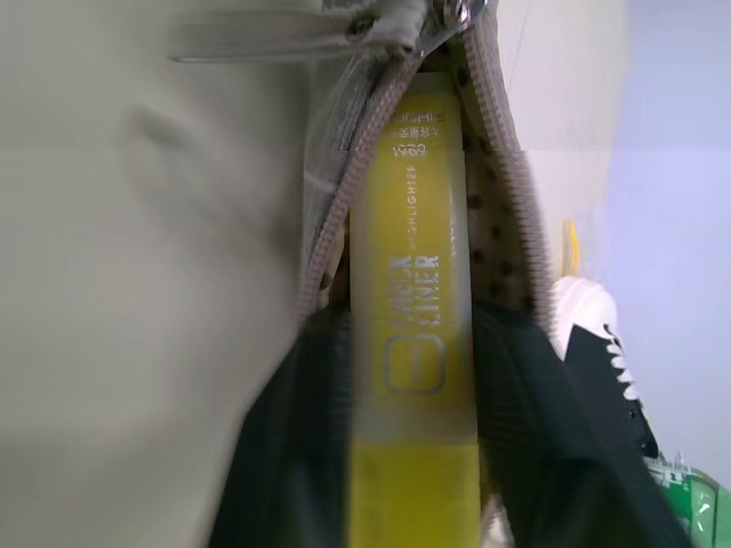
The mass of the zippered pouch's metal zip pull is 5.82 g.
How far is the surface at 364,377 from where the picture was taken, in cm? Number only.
8.6
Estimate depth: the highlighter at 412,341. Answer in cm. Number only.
8.5
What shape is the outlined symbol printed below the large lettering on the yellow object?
A rounded square
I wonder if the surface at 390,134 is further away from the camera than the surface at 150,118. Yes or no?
no
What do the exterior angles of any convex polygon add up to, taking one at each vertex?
They always add up to 360 degrees.
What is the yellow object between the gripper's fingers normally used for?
Highlighting text
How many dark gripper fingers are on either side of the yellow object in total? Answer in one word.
Two
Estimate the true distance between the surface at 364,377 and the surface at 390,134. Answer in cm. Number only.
4.8
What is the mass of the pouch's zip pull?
5.82 g
